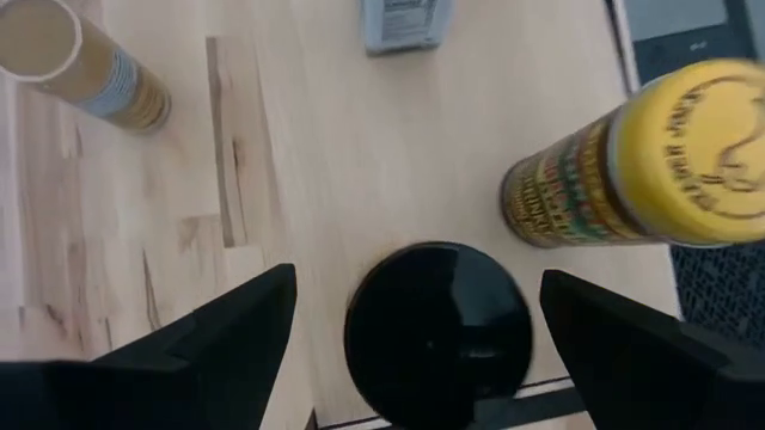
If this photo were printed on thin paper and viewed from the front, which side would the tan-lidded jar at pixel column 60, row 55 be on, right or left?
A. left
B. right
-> A
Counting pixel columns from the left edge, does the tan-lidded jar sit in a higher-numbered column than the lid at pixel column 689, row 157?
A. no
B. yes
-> A
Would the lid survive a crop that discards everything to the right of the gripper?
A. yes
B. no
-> B
